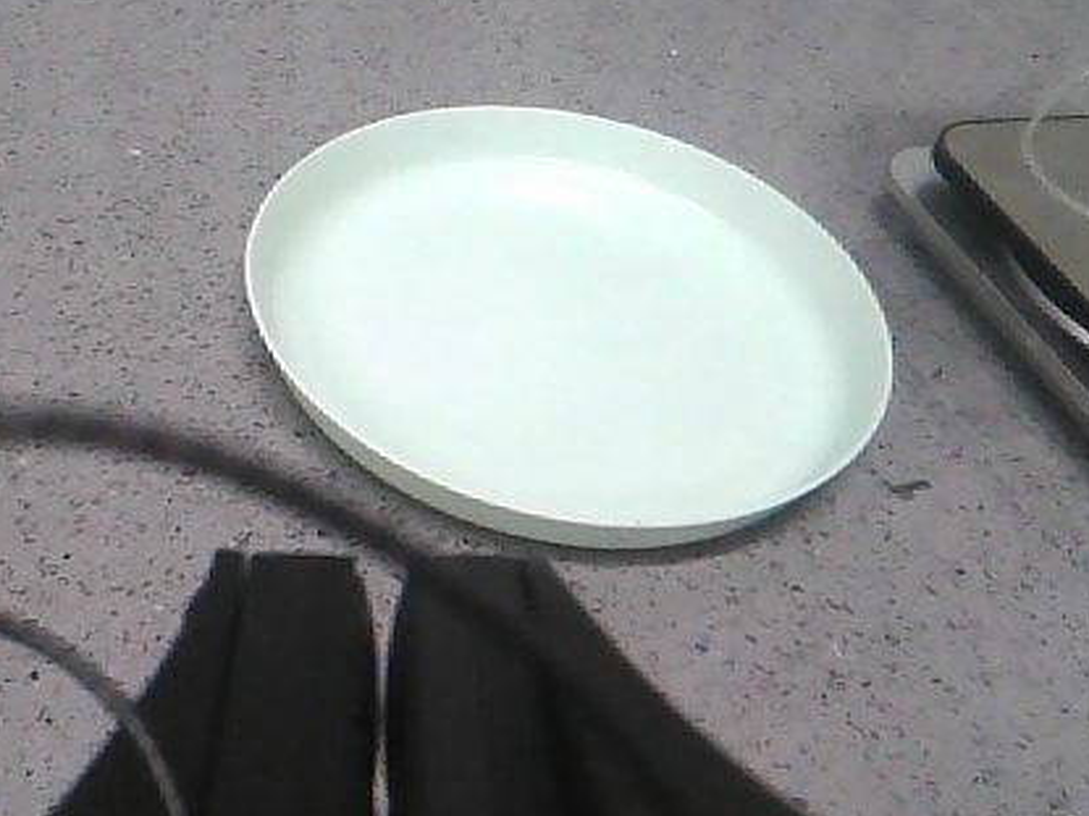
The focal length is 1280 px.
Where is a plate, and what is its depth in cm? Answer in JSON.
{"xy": [560, 324], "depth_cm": 38.1}
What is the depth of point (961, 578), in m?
0.327
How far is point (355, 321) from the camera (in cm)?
37.4
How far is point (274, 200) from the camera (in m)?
0.381
